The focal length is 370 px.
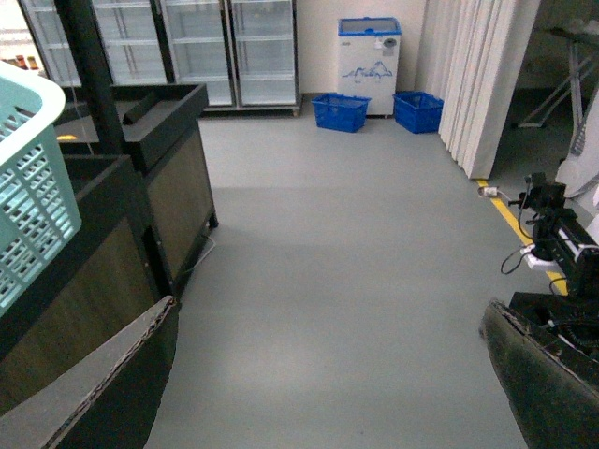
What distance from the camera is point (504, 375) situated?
90mm

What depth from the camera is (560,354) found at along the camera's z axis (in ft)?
0.249

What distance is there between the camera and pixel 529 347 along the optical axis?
0.081 meters

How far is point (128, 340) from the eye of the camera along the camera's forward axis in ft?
0.259

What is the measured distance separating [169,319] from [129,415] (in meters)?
0.023

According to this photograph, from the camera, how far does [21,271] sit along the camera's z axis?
37.1 centimetres

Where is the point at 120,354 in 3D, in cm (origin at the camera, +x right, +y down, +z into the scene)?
(-3.6, 2.5, 7.5)

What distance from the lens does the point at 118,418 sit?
7.3 cm

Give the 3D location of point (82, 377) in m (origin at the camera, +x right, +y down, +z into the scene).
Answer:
(-0.041, 0.028, 0.069)

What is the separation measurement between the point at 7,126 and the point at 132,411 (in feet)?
1.435

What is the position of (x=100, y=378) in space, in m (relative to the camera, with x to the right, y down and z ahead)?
(-0.037, 0.028, 0.069)

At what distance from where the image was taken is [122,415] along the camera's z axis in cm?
7.4

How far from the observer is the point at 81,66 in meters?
0.876

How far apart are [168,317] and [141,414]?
22 mm

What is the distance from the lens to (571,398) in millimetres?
71
